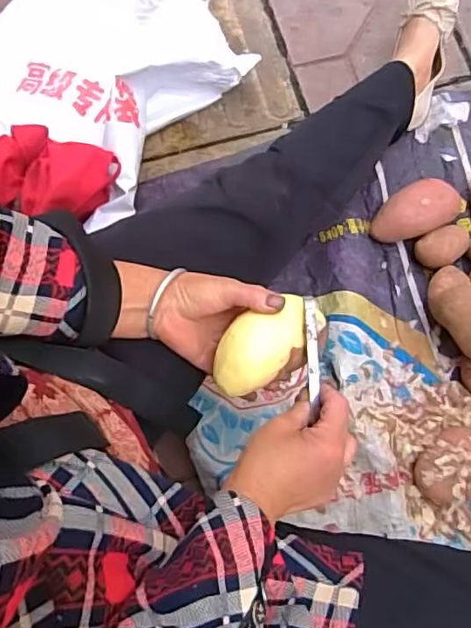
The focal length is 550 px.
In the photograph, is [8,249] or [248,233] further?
[248,233]

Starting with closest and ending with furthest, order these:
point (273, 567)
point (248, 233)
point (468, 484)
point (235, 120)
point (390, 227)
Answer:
point (273, 567)
point (248, 233)
point (468, 484)
point (390, 227)
point (235, 120)

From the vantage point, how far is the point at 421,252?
2.629 ft

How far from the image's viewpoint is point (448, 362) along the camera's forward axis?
780mm

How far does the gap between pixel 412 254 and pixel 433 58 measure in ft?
0.962

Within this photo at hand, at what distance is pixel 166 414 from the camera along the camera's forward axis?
531mm

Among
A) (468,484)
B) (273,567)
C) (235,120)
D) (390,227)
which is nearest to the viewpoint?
(273,567)

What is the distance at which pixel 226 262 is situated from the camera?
22.33 inches

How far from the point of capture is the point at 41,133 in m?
0.824

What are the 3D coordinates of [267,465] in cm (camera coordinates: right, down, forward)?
(2.6, 11.7, 42.7)

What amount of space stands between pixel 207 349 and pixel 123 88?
1.498 ft

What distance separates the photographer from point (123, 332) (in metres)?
0.495

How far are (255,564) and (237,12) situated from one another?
926mm

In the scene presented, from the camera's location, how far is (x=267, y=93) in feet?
3.068

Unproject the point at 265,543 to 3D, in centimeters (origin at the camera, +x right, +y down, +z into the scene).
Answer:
(2.3, 16.8, 40.3)

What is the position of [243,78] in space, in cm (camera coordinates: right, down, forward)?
(1.7, -38.1, 91.0)

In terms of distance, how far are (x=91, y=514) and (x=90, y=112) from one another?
0.733 m

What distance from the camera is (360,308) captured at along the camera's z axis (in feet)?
2.616

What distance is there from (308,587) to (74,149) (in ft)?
2.115

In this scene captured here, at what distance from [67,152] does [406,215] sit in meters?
0.487

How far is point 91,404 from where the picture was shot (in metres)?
0.430

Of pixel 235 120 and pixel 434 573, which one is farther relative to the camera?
pixel 235 120

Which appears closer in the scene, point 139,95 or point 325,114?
point 325,114
